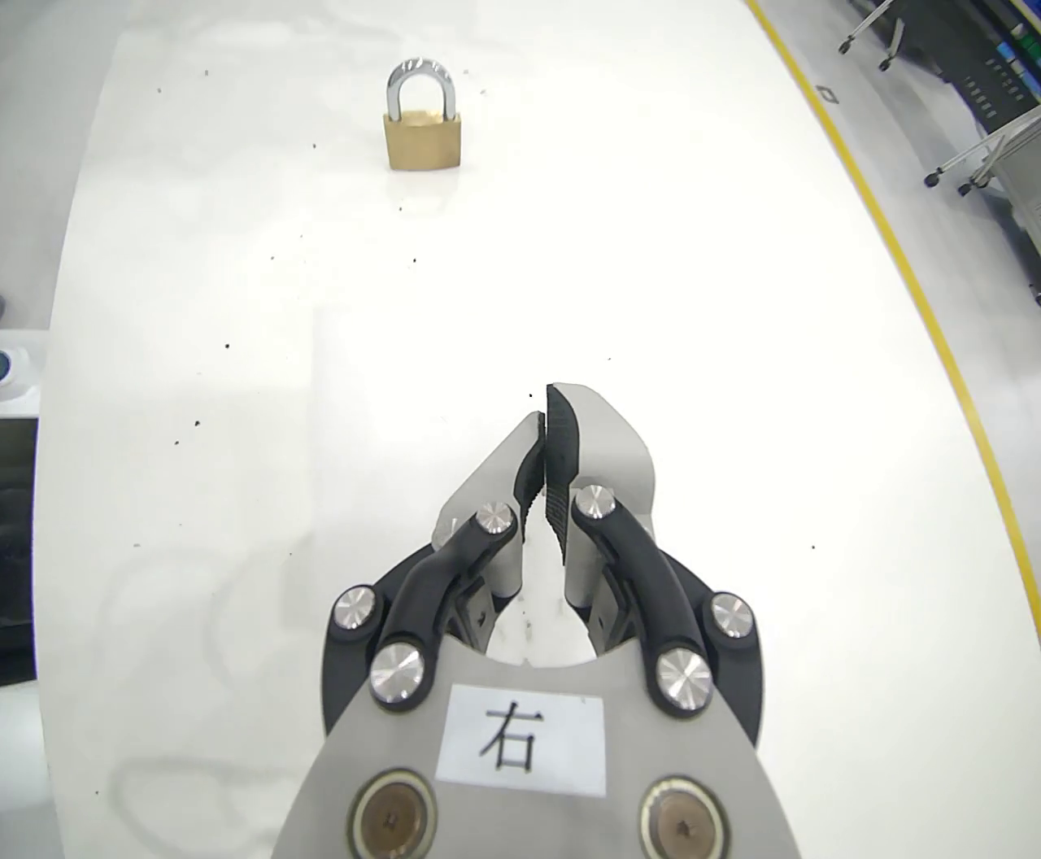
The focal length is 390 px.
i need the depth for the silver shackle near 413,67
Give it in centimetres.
20.2 centimetres
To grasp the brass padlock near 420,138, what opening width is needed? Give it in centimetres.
4.2 centimetres
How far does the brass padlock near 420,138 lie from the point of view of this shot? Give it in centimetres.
22.9 centimetres
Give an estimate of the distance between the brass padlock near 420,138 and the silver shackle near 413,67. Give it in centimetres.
3.5 centimetres
